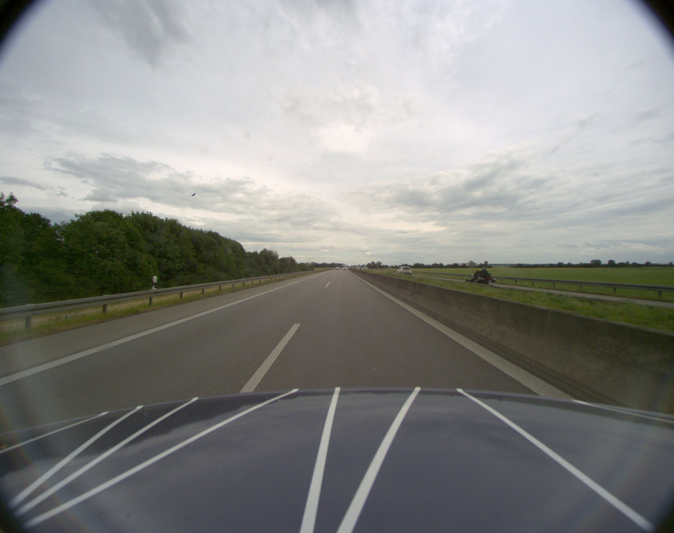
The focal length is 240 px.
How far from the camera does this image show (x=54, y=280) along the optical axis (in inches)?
975

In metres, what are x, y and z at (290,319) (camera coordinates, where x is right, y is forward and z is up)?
(-1.56, 7.68, -1.62)

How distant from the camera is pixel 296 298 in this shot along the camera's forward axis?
497 inches

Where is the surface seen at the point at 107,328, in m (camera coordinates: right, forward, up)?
(-7.03, 7.20, -1.80)

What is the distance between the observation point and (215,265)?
187 ft

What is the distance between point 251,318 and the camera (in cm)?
811

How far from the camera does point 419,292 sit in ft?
29.6

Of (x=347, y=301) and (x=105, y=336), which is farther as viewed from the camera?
(x=347, y=301)

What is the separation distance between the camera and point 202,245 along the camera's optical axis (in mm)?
59470

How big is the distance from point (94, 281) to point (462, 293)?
133 feet

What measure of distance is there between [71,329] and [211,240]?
63208mm

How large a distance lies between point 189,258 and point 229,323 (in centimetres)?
5089

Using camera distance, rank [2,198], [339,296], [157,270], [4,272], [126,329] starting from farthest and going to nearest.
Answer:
[157,270] → [2,198] → [4,272] → [339,296] → [126,329]

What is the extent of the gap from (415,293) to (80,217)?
143 ft

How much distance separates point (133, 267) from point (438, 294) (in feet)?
142

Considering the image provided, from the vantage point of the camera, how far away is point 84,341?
5813mm

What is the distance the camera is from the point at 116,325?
24.8ft

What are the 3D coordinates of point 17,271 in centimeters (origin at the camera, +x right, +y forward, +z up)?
(-3178, 2345, -19)

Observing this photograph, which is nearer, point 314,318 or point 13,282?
point 314,318

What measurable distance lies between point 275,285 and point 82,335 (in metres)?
16.3

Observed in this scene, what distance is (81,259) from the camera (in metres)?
29.6

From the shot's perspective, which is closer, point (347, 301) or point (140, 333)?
point (140, 333)

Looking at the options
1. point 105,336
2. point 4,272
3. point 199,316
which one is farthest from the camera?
point 4,272
